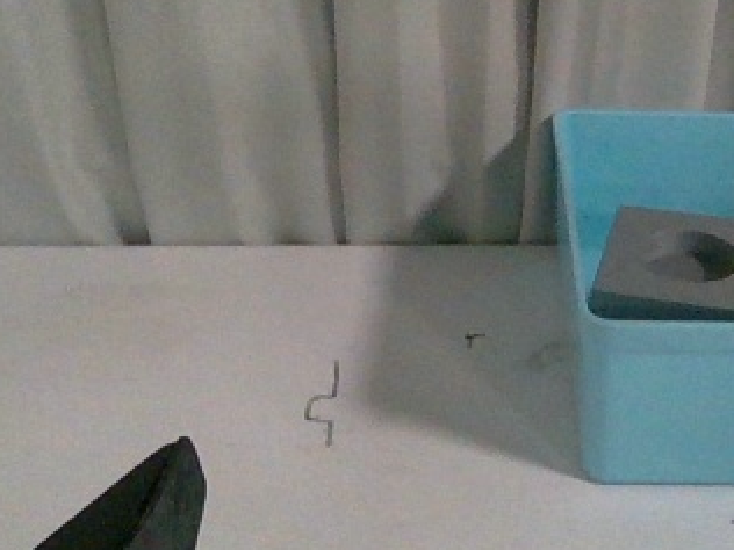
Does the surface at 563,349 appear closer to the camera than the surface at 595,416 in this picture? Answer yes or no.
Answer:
no
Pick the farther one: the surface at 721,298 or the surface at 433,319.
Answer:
the surface at 433,319
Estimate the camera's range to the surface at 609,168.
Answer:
approximately 23.2 in
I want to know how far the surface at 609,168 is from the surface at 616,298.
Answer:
approximately 7.0 in
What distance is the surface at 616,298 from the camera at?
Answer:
approximately 17.2 in
